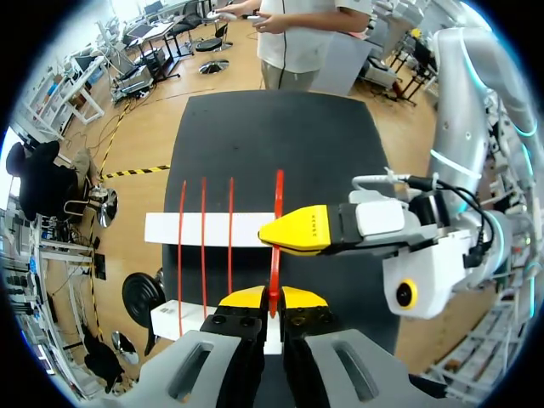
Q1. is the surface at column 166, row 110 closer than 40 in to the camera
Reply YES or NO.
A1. NO

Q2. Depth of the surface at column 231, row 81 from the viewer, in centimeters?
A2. Maybe 153.7 cm.

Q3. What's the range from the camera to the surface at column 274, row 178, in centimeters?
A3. Looks like 46.5 cm.

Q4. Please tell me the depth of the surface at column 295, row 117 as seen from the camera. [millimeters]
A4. That's 517 mm.

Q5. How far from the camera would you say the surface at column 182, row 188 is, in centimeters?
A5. That's 44.1 cm.

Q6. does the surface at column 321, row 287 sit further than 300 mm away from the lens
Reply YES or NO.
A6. YES

